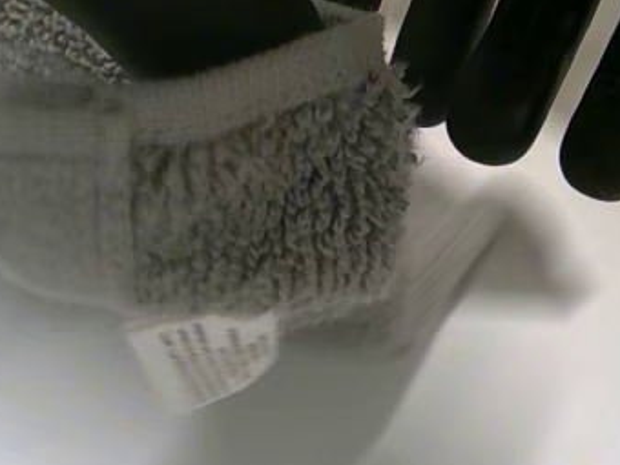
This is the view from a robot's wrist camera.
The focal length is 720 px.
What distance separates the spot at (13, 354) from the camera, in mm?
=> 342 mm.
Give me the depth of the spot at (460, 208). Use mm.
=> 511 mm.
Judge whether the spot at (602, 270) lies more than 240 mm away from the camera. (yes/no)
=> Yes.
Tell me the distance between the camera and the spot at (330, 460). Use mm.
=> 348 mm.
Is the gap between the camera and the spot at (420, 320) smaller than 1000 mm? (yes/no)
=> Yes.
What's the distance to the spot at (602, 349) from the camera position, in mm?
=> 459 mm.
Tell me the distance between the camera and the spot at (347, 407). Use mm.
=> 371 mm.
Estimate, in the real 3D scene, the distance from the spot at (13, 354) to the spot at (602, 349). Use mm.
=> 345 mm.
